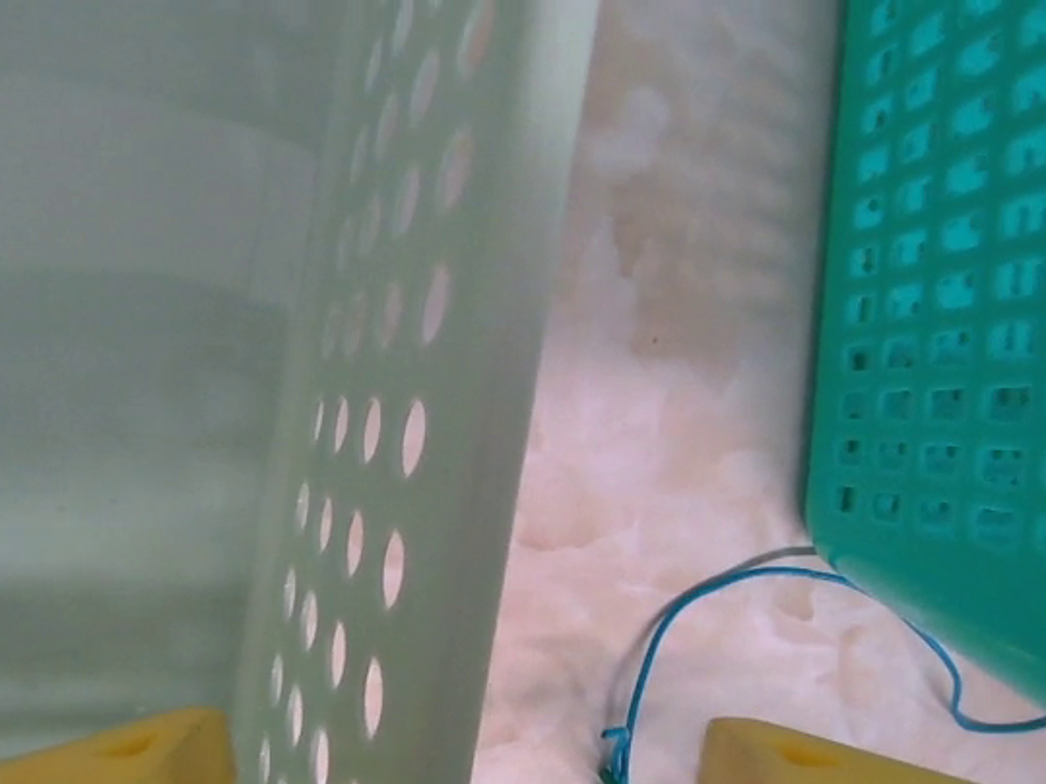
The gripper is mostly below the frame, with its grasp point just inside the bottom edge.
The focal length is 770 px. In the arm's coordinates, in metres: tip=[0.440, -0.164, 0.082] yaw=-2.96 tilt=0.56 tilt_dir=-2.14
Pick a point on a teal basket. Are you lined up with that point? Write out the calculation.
Teal basket: pixel (949, 490)
Where the gripper would land: (341, 625)
Gap right in the picture ≈ 0.102 m
Gap up in the picture ≈ 0.028 m
Picture right, in the arm's axes = (cos(yaw), sin(yaw)) = (cos(-2.96), sin(-2.96)) = (-0.984, -0.181)
Picture up, in the arm's axes = (-sin(yaw), cos(yaw)) = (0.181, -0.984)
Move = gap right · picture right + gap up · picture up = 0.102 · (-0.984, -0.181) + 0.028 · (0.181, -0.984) = (-0.095, -0.046) m
New position = tip + move = (0.440, -0.164) + (-0.095, -0.046) = (0.345, -0.210) m
Distance to move = √((-0.095)² + (-0.046)²) = 0.106 m
Lined up (within 0.02 m)? 0.106 ≥ 0.02, so no
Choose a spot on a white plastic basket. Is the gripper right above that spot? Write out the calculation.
White plastic basket: pixel (195, 266)
Where the gripper would land: (341, 625)
Gap right in the picture ≈ -0.027 m
Gap up in the picture ≈ 0.069 m
Picture right, in the arm's axes = (cos(yaw), sin(yaw)) = (cos(-2.96), sin(-2.96)) = (-0.984, -0.181)
Picture up, in the arm's axes = (-sin(yaw), cos(yaw)) = (0.181, -0.984)
Move = gap right · picture right + gap up · picture up = -0.027 · (-0.984, -0.181) + 0.069 · (0.181, -0.984) = (0.039, -0.063) m
New position = tip + move = (0.440, -0.164) + (0.039, -0.063) = (0.479, -0.227) m
Distance to move = √(0.039² + (-0.063)²) = 0.074 m
Lined up (within 0.02 m)? 0.074 ≥ 0.02, so no
